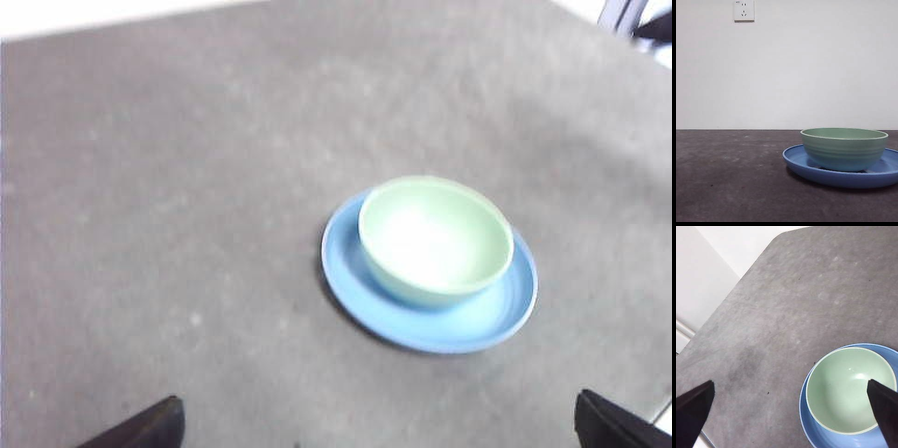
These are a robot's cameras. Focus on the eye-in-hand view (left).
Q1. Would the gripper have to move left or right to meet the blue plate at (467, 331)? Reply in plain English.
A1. To center on the blue plate at (467, 331), the arm must translate right.

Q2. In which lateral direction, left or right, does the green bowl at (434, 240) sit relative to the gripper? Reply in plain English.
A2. To reach the green bowl at (434, 240), the hand has to go right.

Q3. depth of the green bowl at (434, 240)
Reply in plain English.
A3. From where the picture was taken, the green bowl at (434, 240) is about 53.2 cm away.

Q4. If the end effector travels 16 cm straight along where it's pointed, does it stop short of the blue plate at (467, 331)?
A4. yes

